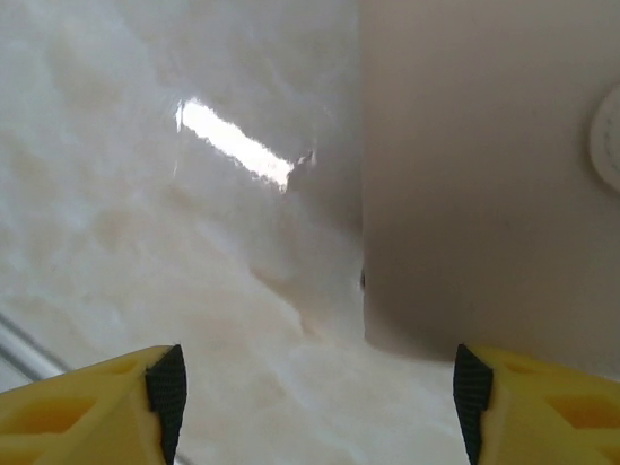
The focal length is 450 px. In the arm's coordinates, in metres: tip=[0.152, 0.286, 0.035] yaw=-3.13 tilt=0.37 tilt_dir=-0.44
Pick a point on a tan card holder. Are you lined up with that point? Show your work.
Tan card holder: at (509, 149)
Going straight down, the gripper lands at: (352, 304)
Error right in the picture ≈ 0.034 m
Error up in the picture ≈ 0.044 m
Picture right, in the arm's axes = (cos(yaw), sin(yaw)) = (cos(-3.13), sin(-3.13)) = (-1.000, -0.012)
Picture up, in the arm's axes = (-sin(yaw), cos(yaw)) = (0.012, -1.000)
Move = error right · picture right + error up · picture up = 0.034 · (-1.000, -0.012) + 0.044 · (0.012, -1.000) = (-0.033, -0.044) m
Goal = tip + move = (0.152, 0.286) + (-0.033, -0.044) = (0.119, 0.242) m
Distance to move = √((-0.033)² + (-0.044)²) = 0.055 m
Lined up (within 0.02 m)? 0.055 ≥ 0.02, so no
